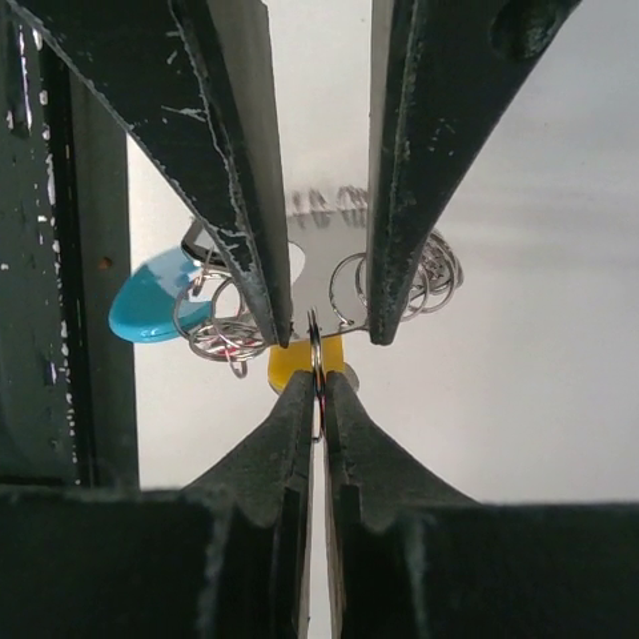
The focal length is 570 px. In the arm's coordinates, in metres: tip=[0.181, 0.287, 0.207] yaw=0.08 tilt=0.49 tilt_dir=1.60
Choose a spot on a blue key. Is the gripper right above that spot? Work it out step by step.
Blue key: at (143, 325)
Where the gripper would land: (309, 217)
Offset right in the image ≈ -0.057 m
Offset up in the image ≈ -0.002 m
Image right, in the arm's axes = (cos(yaw), sin(yaw)) = (cos(0.08), sin(0.08)) = (0.997, 0.080)
Image up, in the arm's axes = (-sin(yaw), cos(yaw)) = (-0.080, 0.997)
Move = offset right × image right + offset up × image up = -0.057 × (0.997, 0.080) + (-0.002) × (-0.080, 0.997) = (-0.057, -0.007) m
New position = tip + move = (0.181, 0.287) + (-0.057, -0.007) = (0.124, 0.280) m
Distance to move = √((-0.057)² + (-0.007)²) = 0.057 m
Lined up (within 0.02 m)? 0.057 ≥ 0.02, so no
